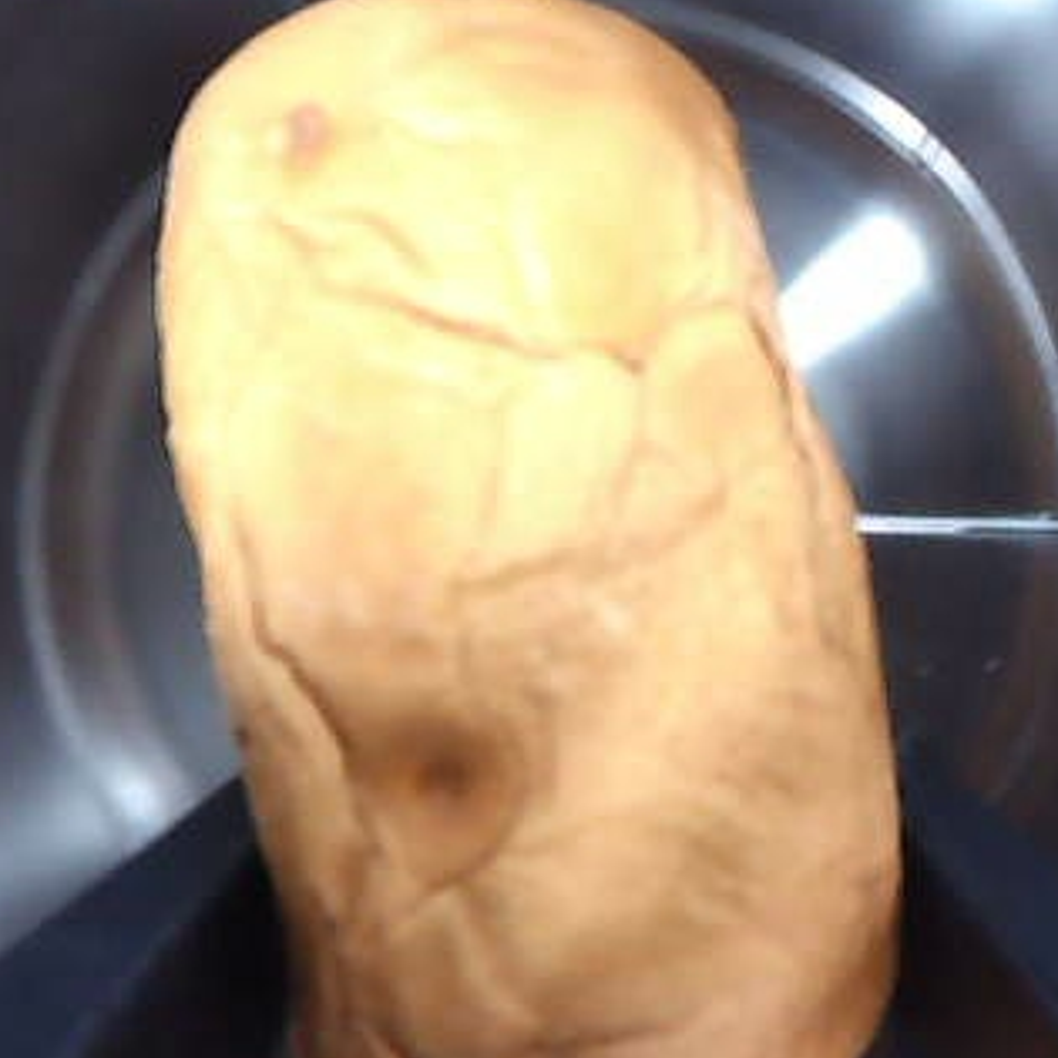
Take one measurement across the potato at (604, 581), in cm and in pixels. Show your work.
Physical size ≈ 4.3 cm
Edge pixels: (217, 661), (855, 530)
Apparent size = √((855 - 217)² + (661 - 530)²) = 651 px
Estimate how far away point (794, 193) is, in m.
0.17
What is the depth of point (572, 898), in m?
0.09
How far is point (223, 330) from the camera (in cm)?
9.6
